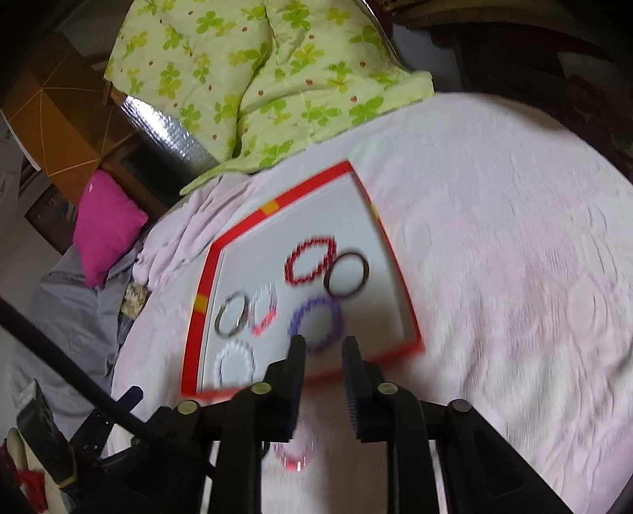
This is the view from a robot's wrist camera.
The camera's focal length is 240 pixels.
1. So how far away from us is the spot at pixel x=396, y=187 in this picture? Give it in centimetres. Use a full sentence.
The distance between the lens and the spot at pixel x=396, y=187 is 28 centimetres.
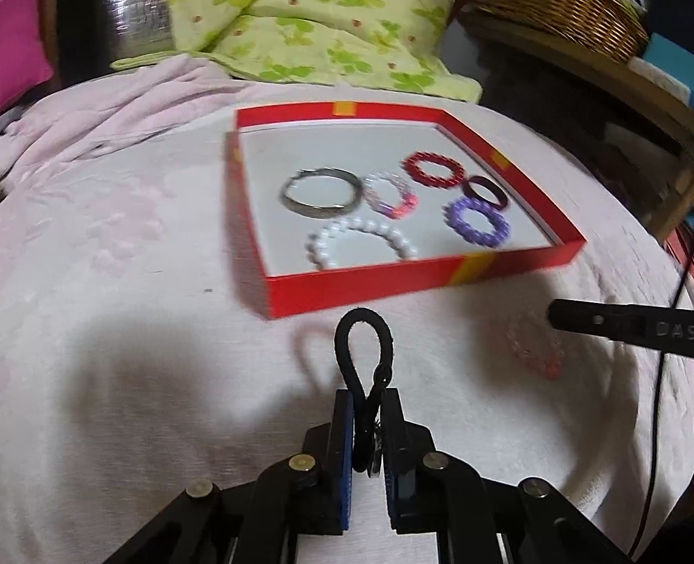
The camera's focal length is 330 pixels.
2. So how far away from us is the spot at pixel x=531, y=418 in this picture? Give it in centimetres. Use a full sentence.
The distance between the lens and the spot at pixel x=531, y=418 is 15 centimetres.
